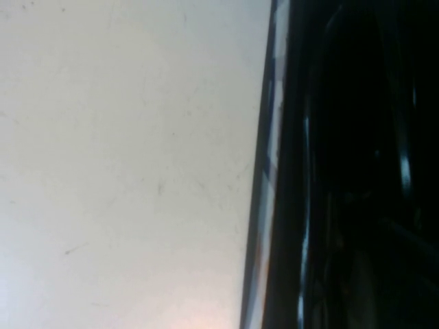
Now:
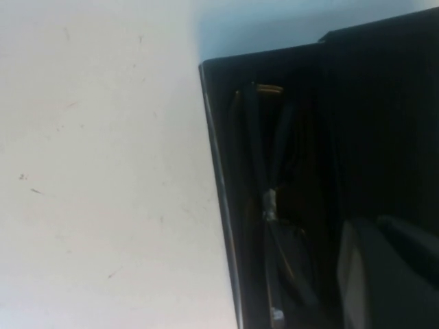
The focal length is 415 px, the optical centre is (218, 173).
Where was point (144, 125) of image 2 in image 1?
[162, 32]
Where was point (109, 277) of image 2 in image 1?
[64, 251]
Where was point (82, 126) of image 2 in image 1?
[62, 10]
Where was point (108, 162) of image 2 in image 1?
[92, 79]
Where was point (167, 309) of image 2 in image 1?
[140, 314]
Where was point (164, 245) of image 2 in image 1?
[155, 225]
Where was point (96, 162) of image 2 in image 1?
[74, 75]
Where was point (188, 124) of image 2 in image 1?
[234, 47]
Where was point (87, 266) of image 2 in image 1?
[34, 229]
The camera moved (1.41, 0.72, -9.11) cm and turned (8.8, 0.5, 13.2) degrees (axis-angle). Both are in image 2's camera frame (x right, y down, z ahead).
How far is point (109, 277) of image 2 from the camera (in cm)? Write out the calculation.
Match in image 1: (64, 251)
Lens distortion: small
Corrected for the turn = (64, 251) rotated by (-8.8, -0.5, -13.2) degrees = (83, 355)
Parallax in y = 355 - 277 = 78 px
Pixels from centre = 355 - 173 = 182 px
Depth = (focal length * move down - pixels from centre * move ahead) / parallax = (415 * 0.72 - 182 * (-9.11)) / 78 = (298.8 - (-1658.02)) / 78 = 1956.82 / 78 = 25.1 cm
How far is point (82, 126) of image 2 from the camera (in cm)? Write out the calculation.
Match in image 1: (62, 10)
Lens distortion: small
Corrected for the turn = (62, 10) rotated by (-8.8, -0.5, -13.2) degrees = (39, 117)
Parallax in x = 39 - 82 = -43 px
Pixels from centre = 39 - 218 = -179 px
Depth = (focal length * move right - pixels from centre * move ahead) / parallax = (415 * 1.41 - (-179) * (-9.11)) / (-43) = (585.15 - 1630.69) / (-43) = -1045.54 / (-43) = 24.3 cm
